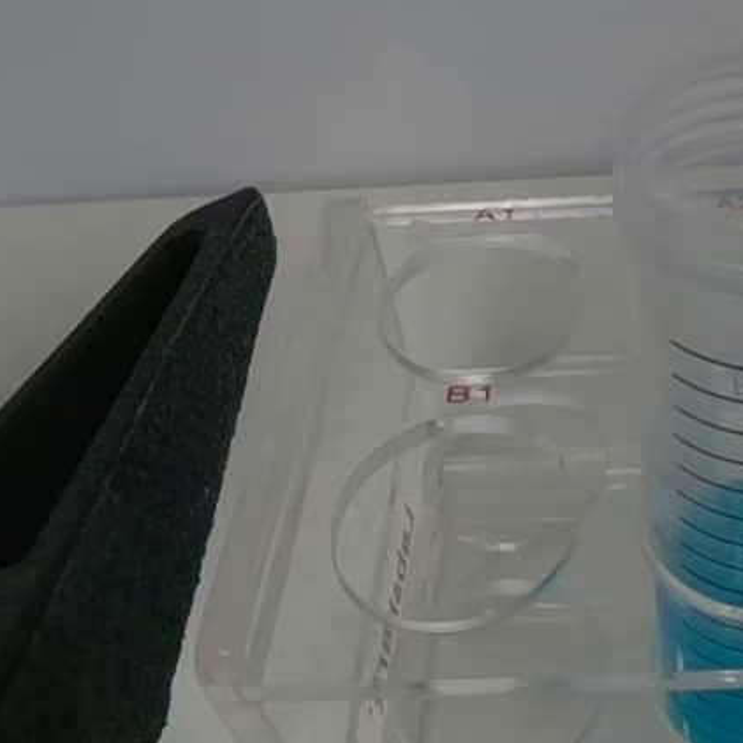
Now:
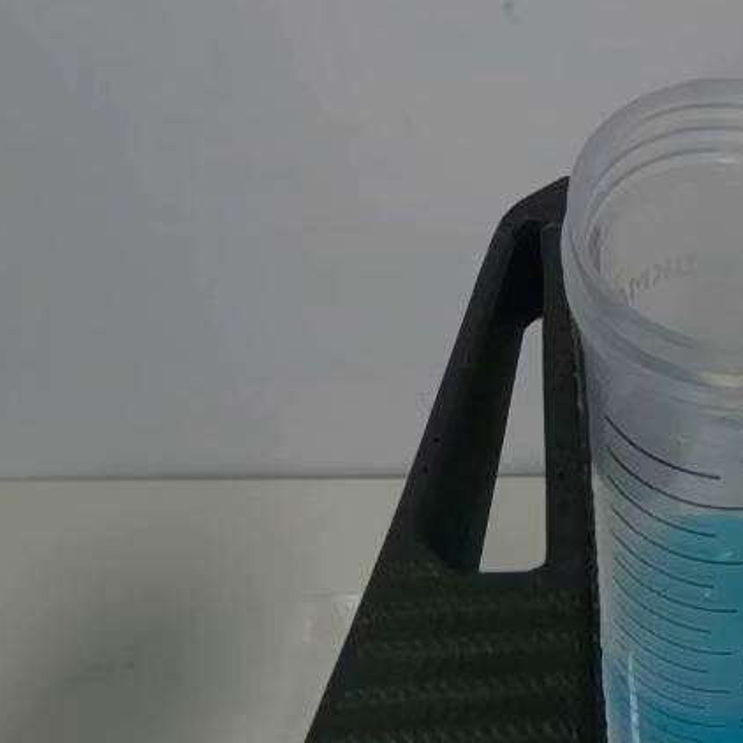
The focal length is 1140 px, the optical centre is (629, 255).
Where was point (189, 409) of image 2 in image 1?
[127, 87]
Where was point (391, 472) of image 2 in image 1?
[406, 182]
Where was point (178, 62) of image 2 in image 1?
out of view
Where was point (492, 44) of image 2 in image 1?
out of view
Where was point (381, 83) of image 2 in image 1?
out of view
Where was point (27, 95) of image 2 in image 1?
out of view
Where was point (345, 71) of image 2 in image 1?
out of view
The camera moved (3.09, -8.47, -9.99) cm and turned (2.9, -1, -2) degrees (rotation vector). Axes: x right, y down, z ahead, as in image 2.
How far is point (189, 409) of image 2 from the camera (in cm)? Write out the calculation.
In image 1: (127, 87)
Lens distortion: small
Without the rotation = (127, 87) rotated by (-2.9, 1, 2) degrees = (159, 130)
Disparity in y = 130 - 409 = -279 px
Pixels from centre = 130 - 255 = -125 px
Depth = (focal length * move down - pixels from centre * move ahead) / disparity = (1140 * (-8.47) - (-125) * (-9.99)) / (-279) = (-9655.8 - 1248.75) / (-279) = -10904.55 / (-279) = 39.1 cm
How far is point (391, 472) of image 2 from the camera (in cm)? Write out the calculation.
In image 1: (406, 182)
Lens distortion: small
Without the rotation = (406, 182) rotated by (-2.9, 1, 2) degrees = (429, 233)
Disparity in y = 233 - 472 = -239 px
Pixels from centre = 233 - 255 = -22 px
Depth = (focal length * move down - pixels from centre * move ahead) / disparity = (1140 * (-8.47) - (-22) * (-9.99)) / (-239) = (-9655.8 - 219.78) / (-239) = -9875.58 / (-239) = 41.3 cm
